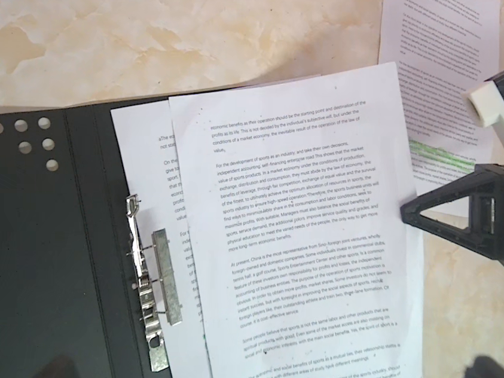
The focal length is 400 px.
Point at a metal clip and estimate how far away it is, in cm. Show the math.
Location: (159, 360)
Opposite edges: (128, 197), (160, 370)
Apparent size = √((160 − 128)² + (370 − 197)²) = 176 px
Actual size ≈ 13.3 cm
Depth = focal length × actual size ÷ apparent size = 400 × 13.3 ÷ 176 = 30.2 cm
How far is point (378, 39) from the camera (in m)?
0.463
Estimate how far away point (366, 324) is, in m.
0.383
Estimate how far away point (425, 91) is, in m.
0.492
